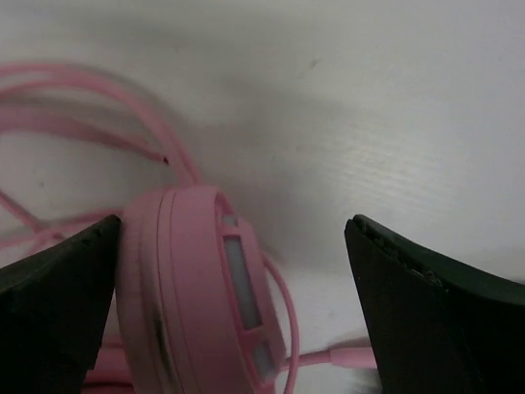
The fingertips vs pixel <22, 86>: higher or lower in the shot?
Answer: lower
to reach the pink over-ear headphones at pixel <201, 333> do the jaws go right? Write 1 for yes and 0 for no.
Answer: 0
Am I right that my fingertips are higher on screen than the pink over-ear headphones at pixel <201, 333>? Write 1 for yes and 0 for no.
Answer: 1
